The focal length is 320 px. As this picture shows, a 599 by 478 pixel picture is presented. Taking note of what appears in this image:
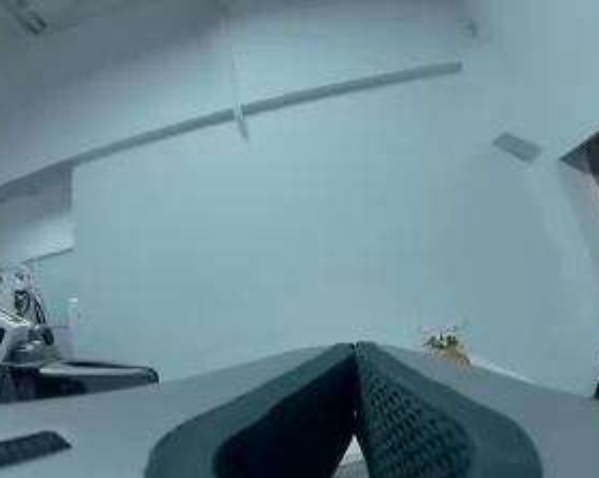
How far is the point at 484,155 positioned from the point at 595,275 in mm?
805

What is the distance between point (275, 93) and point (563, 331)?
6.204 feet

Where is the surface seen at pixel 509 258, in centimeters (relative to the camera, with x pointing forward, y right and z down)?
(135.0, 98.8, 12.0)

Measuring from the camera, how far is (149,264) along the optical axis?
5.149 feet

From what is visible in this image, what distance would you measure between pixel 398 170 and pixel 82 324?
1.78m

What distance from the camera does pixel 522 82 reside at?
1273 millimetres

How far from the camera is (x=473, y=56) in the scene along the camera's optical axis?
1.39 m

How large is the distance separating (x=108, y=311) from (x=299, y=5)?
6.577 feet

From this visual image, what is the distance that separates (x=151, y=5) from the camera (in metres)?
1.81

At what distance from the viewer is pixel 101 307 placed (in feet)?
5.14

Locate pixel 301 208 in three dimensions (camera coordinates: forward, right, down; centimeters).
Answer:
(151.9, 0.8, -13.9)

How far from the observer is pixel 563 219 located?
1.24 m

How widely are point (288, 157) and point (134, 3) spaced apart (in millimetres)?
1707

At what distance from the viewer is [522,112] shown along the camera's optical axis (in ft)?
4.23

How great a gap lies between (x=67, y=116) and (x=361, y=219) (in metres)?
1.86

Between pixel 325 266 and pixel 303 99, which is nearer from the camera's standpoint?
pixel 325 266

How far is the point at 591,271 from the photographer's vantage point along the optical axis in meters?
1.13

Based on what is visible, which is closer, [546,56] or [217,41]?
[546,56]

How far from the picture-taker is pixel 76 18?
184.3 cm

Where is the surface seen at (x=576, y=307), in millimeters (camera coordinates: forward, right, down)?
(1261, 1337, 395)

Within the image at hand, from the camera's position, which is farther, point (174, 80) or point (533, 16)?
point (174, 80)
